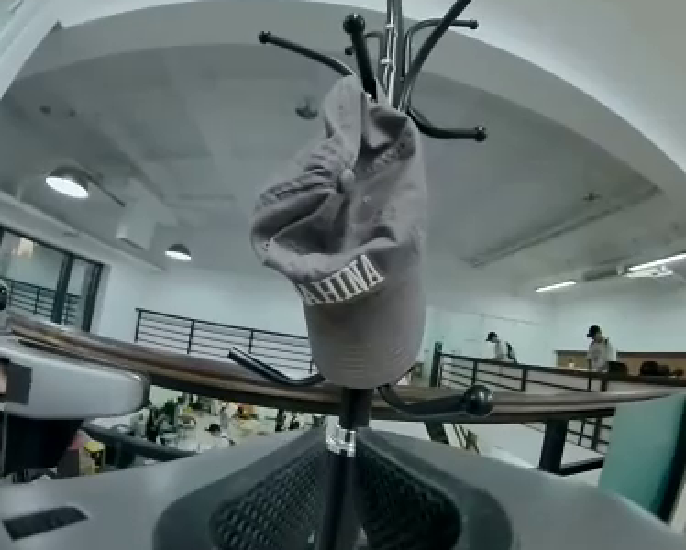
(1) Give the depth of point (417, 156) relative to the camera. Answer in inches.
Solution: 8
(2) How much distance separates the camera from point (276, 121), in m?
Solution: 2.71
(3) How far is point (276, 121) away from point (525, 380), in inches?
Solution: 179
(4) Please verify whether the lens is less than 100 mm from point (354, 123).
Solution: No.
